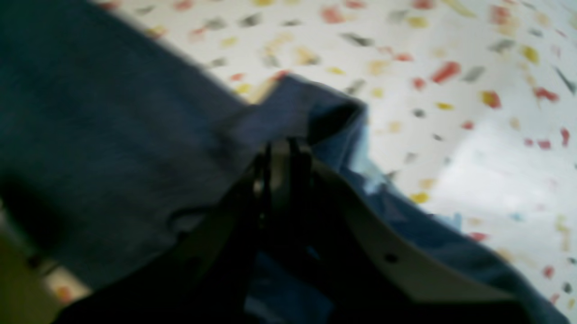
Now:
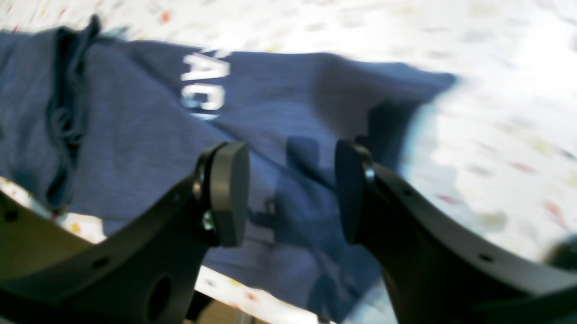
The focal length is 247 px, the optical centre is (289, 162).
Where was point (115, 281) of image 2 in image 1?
on the gripper
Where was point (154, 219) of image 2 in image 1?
on the gripper
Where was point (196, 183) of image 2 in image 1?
on the gripper
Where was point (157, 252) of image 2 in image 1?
on the gripper
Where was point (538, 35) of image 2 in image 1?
out of view
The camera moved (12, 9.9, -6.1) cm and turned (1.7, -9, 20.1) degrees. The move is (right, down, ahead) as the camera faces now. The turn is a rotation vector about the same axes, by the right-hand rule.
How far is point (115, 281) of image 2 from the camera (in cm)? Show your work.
In image 1: it moves with the camera, so can't triangulate
Depth by eye ~ 5.1 cm
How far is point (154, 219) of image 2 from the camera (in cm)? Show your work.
In image 1: it moves with the camera, so can't triangulate
Depth by eye ~ 6.9 cm
